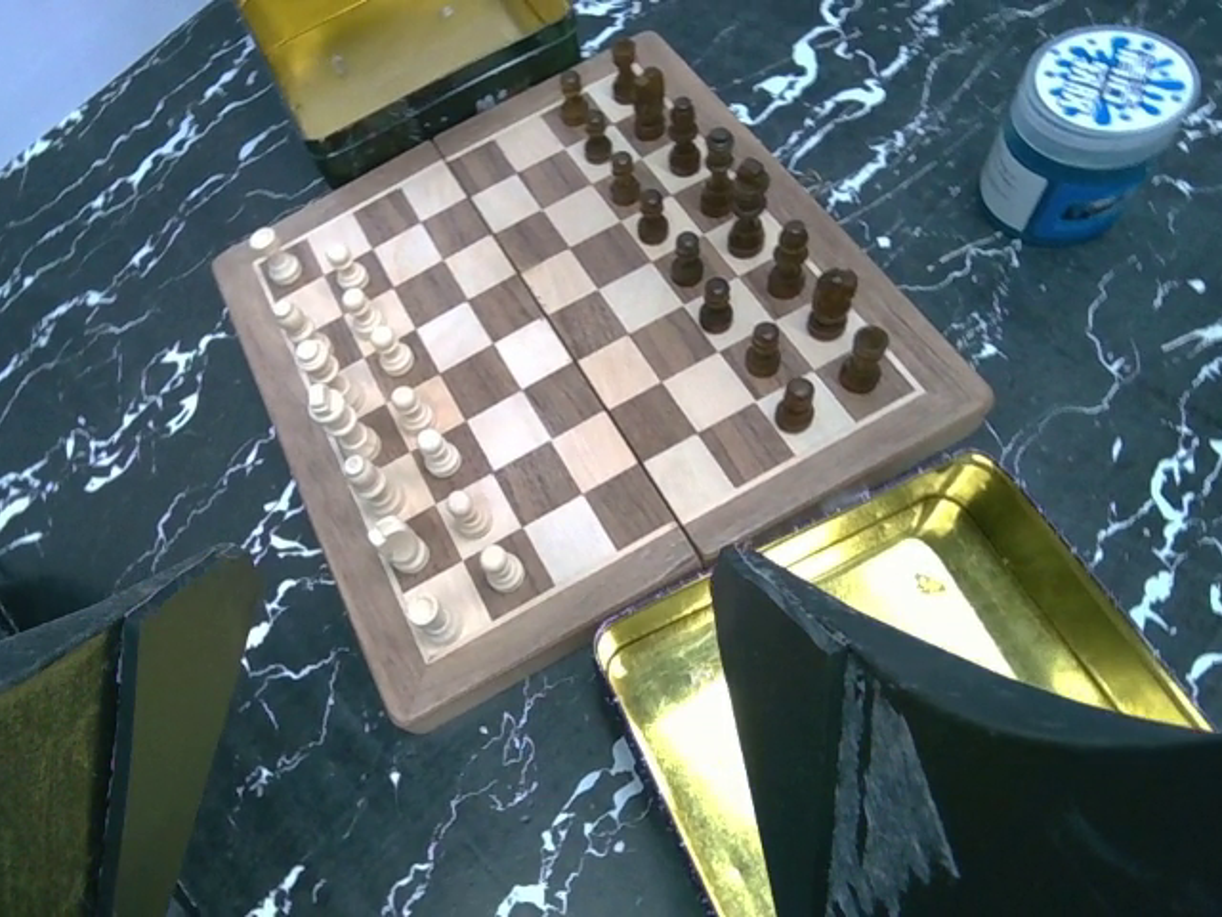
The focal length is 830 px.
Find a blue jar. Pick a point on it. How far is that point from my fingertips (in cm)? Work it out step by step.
Where the fingertips would meet: pixel (477, 565), depth ≈ 14.9 cm
Blue jar: pixel (1106, 96), depth ≈ 34.3 cm
Forward = object depth - fingertip depth = 34.3 - 14.9 = 19.4 cm
Right of the fingertips ≈ 25.3 cm
Down from the fingertips ≈ -17.3 cm
Straight-line distance = √(forward² + right² + down²) = √(19.4² + 25.3² + (-17.3)²) = 36.3 cm
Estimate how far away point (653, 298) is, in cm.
39.6
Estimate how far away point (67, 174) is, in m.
0.558
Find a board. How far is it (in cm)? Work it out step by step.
Location: (600, 409)
Opposite edges: (305, 502), (827, 215)
Apparent size = √((827 - 305)² + (502 - 215)²) = 596 px
Actual size ≈ 28.5 cm
Distance from the camera = focal length · actual size / apparent size = 830 · 28.5 / 596 = 39.7 cm
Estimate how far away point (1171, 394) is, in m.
0.356
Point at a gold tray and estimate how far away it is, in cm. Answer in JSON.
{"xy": [944, 558], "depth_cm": 34.1}
